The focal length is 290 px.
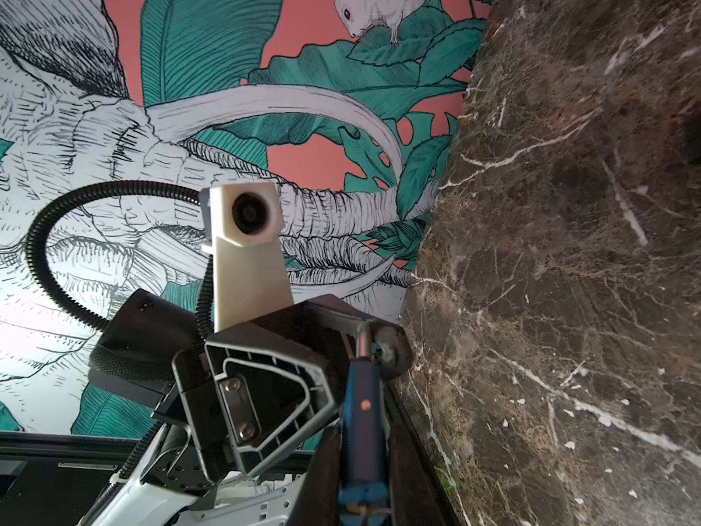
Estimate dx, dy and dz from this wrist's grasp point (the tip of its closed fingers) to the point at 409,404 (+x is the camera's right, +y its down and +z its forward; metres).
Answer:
(0.098, 0.170, 0.393)

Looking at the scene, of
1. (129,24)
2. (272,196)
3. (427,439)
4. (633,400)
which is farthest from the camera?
(129,24)

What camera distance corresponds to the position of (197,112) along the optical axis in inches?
20.04

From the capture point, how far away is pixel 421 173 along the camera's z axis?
60.3 centimetres

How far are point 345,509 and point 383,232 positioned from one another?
57.1cm

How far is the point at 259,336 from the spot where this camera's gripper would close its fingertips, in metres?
0.06

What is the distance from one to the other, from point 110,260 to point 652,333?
72.2 cm

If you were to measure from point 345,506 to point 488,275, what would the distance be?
1.166 ft

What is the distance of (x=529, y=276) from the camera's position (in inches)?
12.05

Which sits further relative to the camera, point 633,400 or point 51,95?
point 51,95

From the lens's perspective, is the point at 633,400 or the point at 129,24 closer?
the point at 633,400

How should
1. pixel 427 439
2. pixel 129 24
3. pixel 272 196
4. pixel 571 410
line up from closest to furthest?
pixel 272 196 → pixel 571 410 → pixel 427 439 → pixel 129 24

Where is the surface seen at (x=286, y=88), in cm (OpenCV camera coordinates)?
(-11.0, -28.2, 52.5)

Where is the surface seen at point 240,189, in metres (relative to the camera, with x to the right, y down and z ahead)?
(-0.059, -0.037, 0.163)

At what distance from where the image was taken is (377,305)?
0.65 metres

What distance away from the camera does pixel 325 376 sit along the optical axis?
100mm

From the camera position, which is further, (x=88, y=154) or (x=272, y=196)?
(x=88, y=154)

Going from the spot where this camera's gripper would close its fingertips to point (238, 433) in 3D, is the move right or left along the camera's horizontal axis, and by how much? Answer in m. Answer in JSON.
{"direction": "left", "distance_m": 0.055}

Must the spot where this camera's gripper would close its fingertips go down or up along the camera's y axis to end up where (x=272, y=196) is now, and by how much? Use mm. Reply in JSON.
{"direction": "up", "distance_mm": 89}

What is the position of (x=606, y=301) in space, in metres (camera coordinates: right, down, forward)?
(0.205, 0.029, 0.227)

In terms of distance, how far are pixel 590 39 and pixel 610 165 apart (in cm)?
14.2

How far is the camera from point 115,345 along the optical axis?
0.19m

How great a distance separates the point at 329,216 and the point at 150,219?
31.5cm

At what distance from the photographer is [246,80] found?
0.51m

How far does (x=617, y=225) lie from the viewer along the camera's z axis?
23.2 centimetres

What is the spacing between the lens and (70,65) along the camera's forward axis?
46.9 centimetres

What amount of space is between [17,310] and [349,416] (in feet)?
2.40
